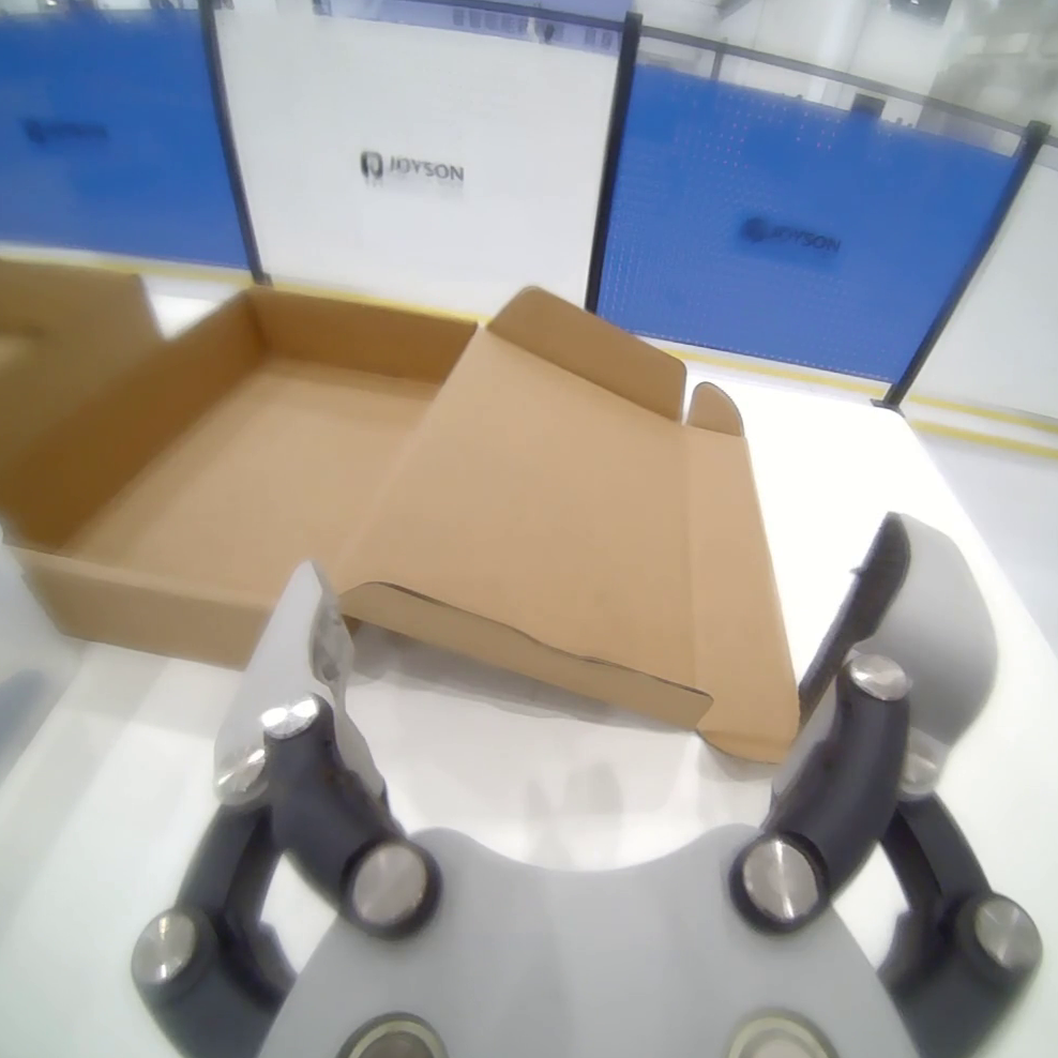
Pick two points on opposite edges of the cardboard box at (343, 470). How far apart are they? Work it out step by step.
Physical size ≈ 48.5 cm
Edge pixels: (62, 420), (765, 545)
Size in the image = √((765 − 62)² + (545 − 420)²) = 714 px
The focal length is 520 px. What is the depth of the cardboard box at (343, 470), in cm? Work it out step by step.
Distance from the camera = focal length × physical size ÷ size in the image = 520 × 48.5 ÷ 714 = 35.3 cm
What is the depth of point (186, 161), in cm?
192.0
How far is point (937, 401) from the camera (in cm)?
251.7
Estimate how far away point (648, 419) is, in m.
0.477
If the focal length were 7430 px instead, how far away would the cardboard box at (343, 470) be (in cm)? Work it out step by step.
Distance from the camera = focal length × physical size ÷ size in the image = 7430 × 48.5 ÷ 714 = 504.7 cm
